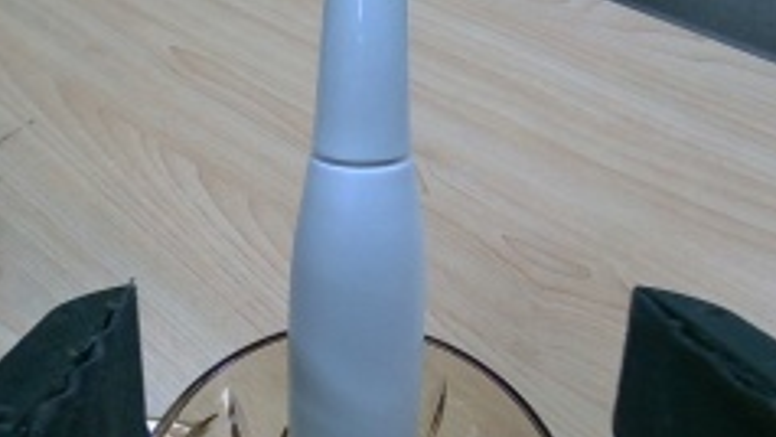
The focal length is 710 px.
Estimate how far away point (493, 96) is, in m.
0.338
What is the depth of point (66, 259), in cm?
28.1
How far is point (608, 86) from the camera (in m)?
0.343
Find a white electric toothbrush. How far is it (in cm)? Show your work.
Pixel: (360, 242)
Opposite edges: (291, 283), (422, 283)
Size in the image = 422 - 291 = 131 px
Real size ≈ 1.7 cm
Depth = focal length × real size / size in the image = 710 × 1.7 / 131 = 9.2 cm
